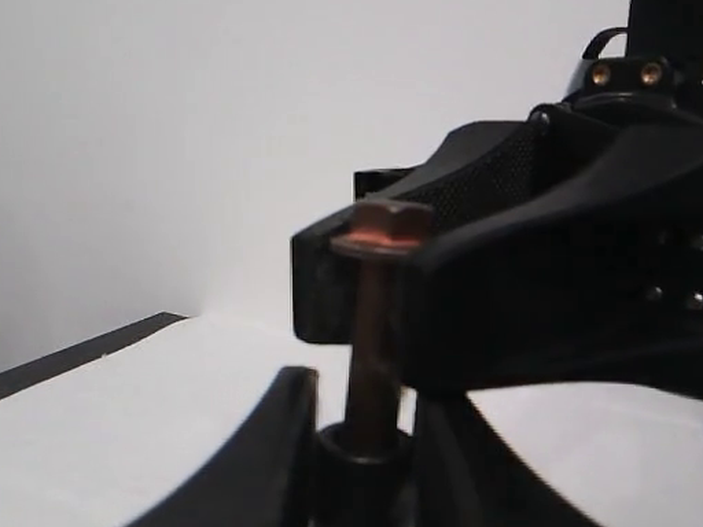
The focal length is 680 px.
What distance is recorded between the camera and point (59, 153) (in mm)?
922

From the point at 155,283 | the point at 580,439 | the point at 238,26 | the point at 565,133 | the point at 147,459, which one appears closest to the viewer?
the point at 565,133

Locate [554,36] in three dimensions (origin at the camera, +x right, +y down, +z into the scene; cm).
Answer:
(19.5, -22.0, 64.9)

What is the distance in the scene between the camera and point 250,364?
0.749 m

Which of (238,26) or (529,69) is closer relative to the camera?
(529,69)

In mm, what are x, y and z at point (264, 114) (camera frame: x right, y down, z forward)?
(-103, -176, 794)

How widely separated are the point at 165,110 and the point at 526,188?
29.70 inches

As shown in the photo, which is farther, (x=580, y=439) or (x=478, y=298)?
(x=580, y=439)

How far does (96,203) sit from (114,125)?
11.2 centimetres

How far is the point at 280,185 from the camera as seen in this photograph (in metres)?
0.808

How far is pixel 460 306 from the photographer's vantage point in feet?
0.334

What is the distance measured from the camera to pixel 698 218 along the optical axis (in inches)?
5.03

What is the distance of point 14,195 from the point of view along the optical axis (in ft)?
3.180

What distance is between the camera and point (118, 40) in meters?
0.844

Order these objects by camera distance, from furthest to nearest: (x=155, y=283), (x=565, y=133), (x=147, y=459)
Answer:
(x=155, y=283), (x=147, y=459), (x=565, y=133)

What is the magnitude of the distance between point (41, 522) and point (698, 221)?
465 millimetres

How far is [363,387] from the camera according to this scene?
0.109m

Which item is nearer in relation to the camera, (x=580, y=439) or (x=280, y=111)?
(x=580, y=439)

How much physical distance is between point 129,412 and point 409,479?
0.563 meters

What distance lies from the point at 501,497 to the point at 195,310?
848mm

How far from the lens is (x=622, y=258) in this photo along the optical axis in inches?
4.87

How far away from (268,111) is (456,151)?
0.665 meters

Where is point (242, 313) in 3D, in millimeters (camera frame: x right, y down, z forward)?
(-139, 64, 869)
